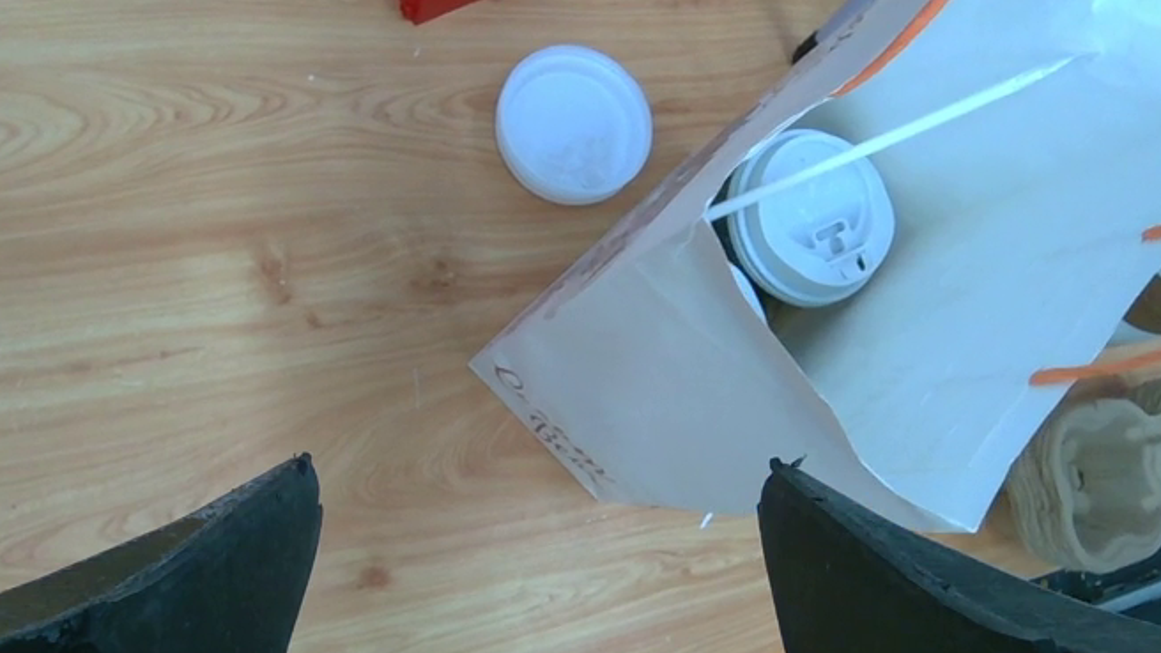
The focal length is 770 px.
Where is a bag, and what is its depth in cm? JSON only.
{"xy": [1092, 94], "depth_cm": 29.3}
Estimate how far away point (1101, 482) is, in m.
0.520
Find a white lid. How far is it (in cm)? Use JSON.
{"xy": [572, 105], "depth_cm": 45.1}
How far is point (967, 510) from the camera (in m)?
0.199
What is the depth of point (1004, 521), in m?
0.544
